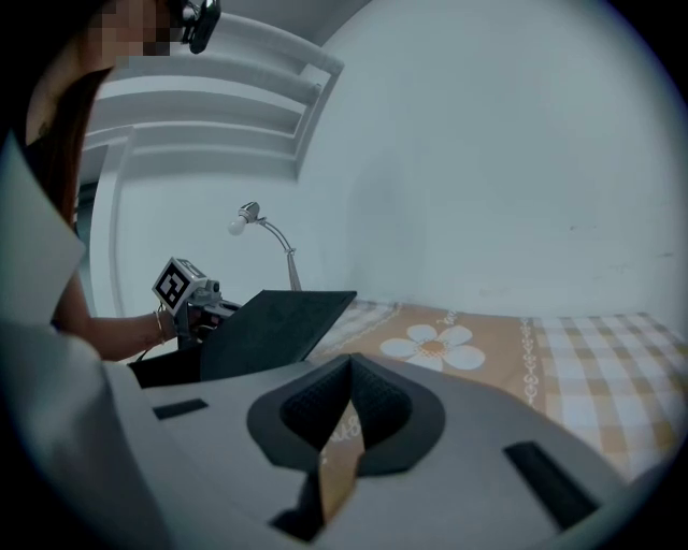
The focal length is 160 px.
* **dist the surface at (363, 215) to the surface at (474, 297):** 42.4 cm
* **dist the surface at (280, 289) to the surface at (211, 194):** 58.7 cm
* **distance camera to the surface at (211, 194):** 59.2 cm
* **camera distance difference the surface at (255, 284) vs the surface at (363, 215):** 17.1 cm
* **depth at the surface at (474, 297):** 33.5 cm
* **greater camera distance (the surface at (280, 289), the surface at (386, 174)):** the surface at (280, 289)
